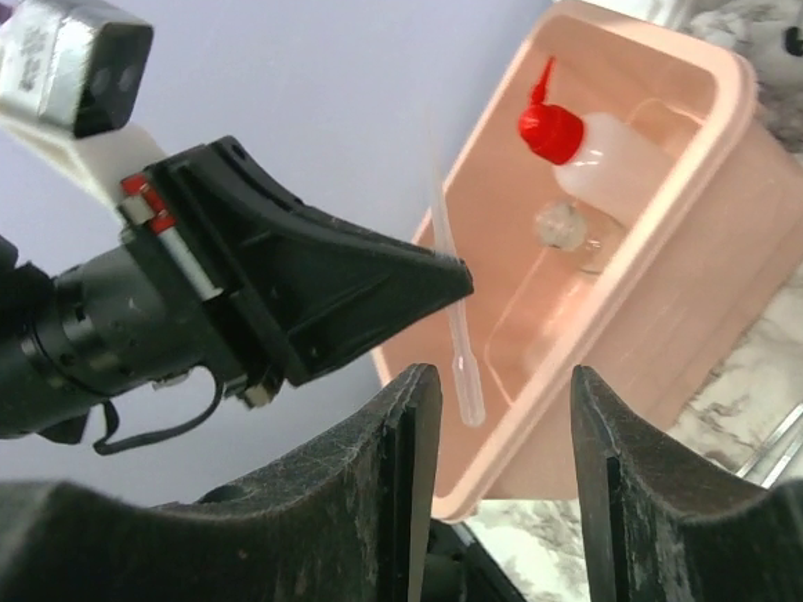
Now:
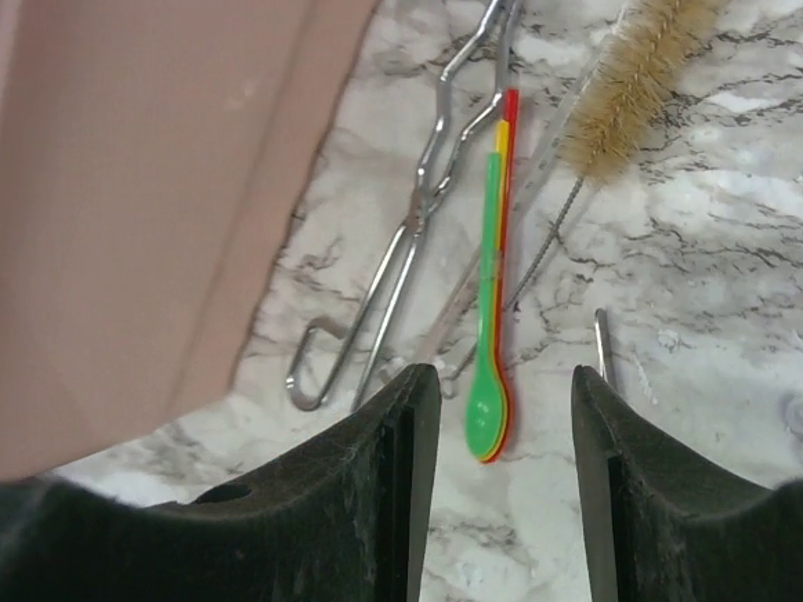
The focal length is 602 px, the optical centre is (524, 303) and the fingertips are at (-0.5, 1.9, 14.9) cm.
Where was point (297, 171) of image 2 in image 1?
[727, 343]
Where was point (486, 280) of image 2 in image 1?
out of view
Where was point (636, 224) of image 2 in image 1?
out of view
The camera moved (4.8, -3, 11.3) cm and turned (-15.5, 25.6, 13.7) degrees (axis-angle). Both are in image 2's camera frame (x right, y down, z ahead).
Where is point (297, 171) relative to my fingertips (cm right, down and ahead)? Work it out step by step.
In image 1: (727, 343)
Lens distortion: small
Corrected for the turn = (727, 343) rotated by (15.5, -25.6, -13.7) degrees = (437, 163)
Parallax in x = 437 - 297 = 140 px
Pixels from centre = 437 - 524 = -87 px
Depth = (focal length × move right - pixels from centre × move ahead) / parallax = (602 × 4.8 - (-87) × 11.3) / 140 = (2889.6 - (-983.1)) / 140 = 3872.7 / 140 = 27.7 cm
Right of the camera = (x - centre x) × depth / focal length = (297 - 524) × 27.7 / 602 = -10.4 cm
Down from the camera = (y - centre y) × depth / focal length = (171 - 303) × 27.7 / 602 = -6.1 cm
From the fingertips = (right, down, depth) - fingertips = (-10.4, -6.1, 27.7) - (-0.5, 1.9, 14.9) = (-9.9, -8.0, 12.8) cm
Between the fingers? no
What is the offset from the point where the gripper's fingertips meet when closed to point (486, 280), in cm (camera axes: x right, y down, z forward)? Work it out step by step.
In image 1: out of view, so can't triangulate
Depth ≈ 23.3 cm
Right of the camera = (x - centre x) × depth / focal length = (486 - 524) × 23.3 / 602 = -1.5 cm
Down from the camera = (y - centre y) × depth / focal length = (280 - 303) × 23.3 / 602 = -0.9 cm
From the fingertips = (right, down, depth) - fingertips = (-1.5, -0.9, 23.3) - (-0.5, 1.9, 14.9) = (-1.0, -2.8, 8.4) cm
Between the fingers? no
